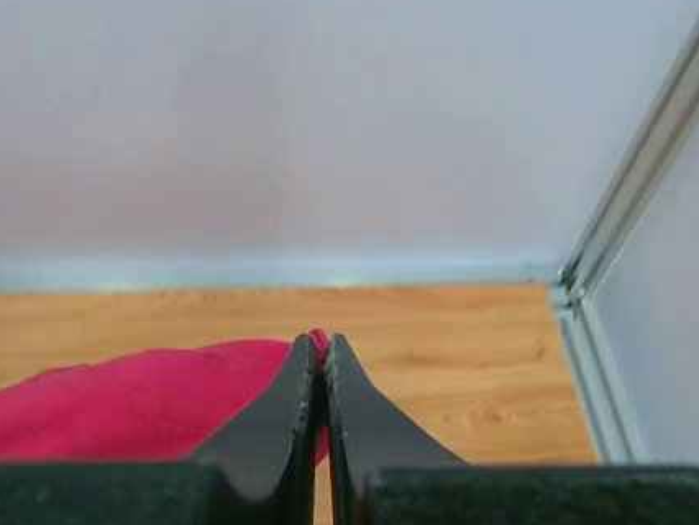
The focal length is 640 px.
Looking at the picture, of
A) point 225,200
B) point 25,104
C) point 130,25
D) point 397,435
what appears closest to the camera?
point 397,435

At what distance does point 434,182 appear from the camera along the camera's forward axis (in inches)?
24.08

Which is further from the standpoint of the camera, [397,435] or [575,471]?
[397,435]

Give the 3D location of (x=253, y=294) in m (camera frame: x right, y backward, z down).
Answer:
(-0.101, -0.664, 0.034)

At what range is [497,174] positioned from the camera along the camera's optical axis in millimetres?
611

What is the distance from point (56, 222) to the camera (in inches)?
23.94

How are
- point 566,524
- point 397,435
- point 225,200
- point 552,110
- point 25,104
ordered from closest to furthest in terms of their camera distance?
point 566,524 < point 397,435 < point 25,104 < point 552,110 < point 225,200

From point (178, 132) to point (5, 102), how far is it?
13.7 cm

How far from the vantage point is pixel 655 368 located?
1.976 ft

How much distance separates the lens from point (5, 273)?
0.649m

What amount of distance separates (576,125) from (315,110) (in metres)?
0.234

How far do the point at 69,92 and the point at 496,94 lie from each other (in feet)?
1.143

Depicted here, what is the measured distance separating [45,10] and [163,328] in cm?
31.0

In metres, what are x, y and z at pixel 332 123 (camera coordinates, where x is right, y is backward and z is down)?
(-0.015, -0.547, -0.119)

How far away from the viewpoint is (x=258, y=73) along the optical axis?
1.642 feet

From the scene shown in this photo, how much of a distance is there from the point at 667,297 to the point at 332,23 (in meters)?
0.384

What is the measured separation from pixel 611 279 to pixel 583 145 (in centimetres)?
16.5

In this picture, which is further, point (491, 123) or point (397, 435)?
point (491, 123)

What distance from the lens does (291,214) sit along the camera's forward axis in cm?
62.9

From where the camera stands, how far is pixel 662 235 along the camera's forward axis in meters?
0.589

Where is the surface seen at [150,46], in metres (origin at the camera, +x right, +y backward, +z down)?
(-0.150, -0.474, -0.163)

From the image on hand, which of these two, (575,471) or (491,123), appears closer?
(575,471)

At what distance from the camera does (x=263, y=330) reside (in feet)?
2.089
